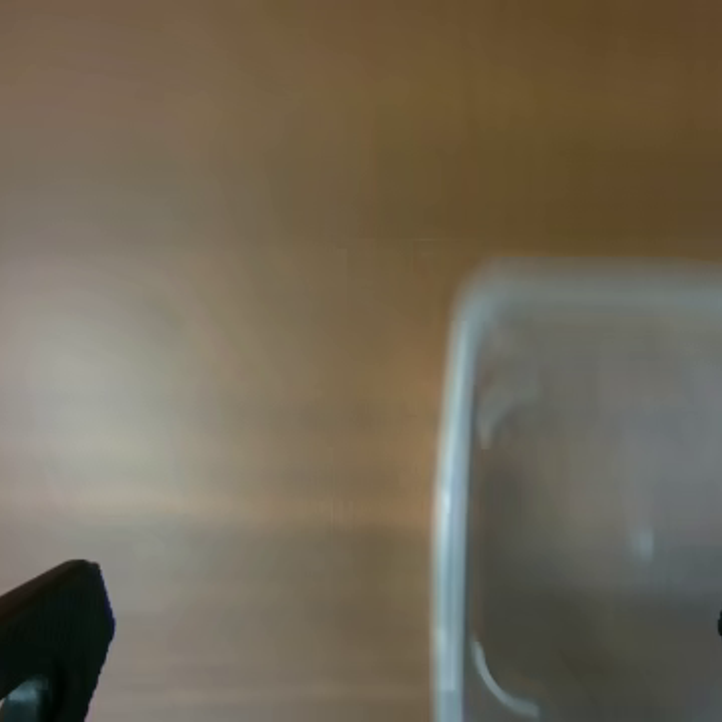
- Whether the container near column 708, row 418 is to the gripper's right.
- yes
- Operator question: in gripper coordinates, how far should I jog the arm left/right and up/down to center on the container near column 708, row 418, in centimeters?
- Move 12.8 cm to the right and 7.7 cm down.
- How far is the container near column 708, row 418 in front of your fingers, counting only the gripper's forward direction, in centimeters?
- The container near column 708, row 418 is 17.9 cm ahead.
